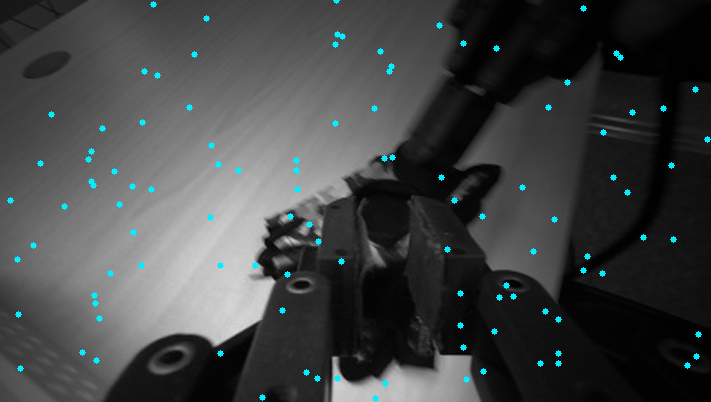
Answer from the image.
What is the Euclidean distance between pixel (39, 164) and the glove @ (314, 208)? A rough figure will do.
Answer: Straight line: 25 cm.
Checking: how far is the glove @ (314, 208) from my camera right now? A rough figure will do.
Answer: Its depth is about 21 cm.
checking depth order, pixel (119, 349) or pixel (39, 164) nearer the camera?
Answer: That's pixel (119, 349).
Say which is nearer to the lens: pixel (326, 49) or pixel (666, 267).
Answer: Pixel (326, 49), I think.
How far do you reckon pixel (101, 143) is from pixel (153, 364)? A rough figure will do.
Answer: About 31 cm apart.
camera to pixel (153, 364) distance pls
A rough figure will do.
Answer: Depth: 5 cm.
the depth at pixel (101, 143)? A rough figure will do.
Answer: 30 cm from the camera.
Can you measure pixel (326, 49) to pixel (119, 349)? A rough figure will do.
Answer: 28 cm
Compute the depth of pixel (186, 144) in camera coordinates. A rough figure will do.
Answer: The camera is 28 cm from pixel (186, 144).
